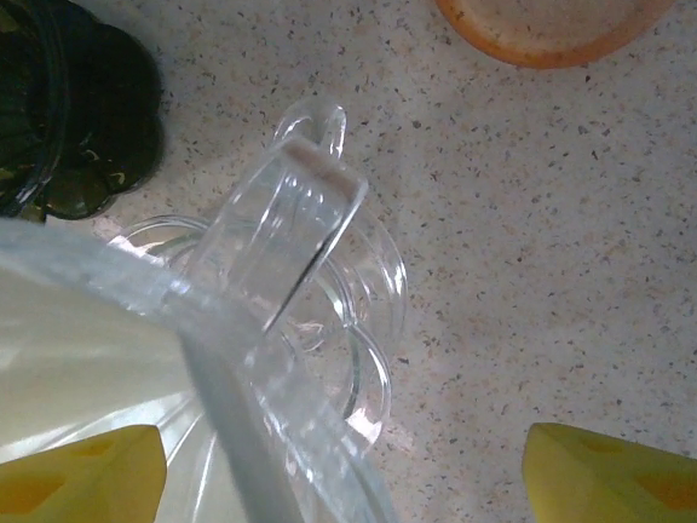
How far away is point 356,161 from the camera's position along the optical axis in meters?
0.22

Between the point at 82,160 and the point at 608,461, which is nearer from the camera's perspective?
the point at 608,461

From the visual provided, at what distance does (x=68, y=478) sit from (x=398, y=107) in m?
0.19

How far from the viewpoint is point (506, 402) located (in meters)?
0.23

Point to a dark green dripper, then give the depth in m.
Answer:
(19, 97), 0.212 m

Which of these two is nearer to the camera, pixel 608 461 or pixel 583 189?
pixel 608 461

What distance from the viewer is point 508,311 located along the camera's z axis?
0.22 m

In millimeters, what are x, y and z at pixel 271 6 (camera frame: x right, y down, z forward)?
(-34, -113, 210)

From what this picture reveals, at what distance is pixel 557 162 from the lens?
210mm

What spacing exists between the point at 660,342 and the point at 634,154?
0.283ft

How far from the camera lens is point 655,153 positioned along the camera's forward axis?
206 mm

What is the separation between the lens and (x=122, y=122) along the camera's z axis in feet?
0.70

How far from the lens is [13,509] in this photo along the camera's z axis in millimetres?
69

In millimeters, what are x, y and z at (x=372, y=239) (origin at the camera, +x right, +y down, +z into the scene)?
(11, -10, 223)

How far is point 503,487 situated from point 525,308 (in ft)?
0.31

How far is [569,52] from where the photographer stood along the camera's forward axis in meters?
0.20

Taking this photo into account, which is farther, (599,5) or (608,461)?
(599,5)

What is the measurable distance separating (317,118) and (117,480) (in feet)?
0.57
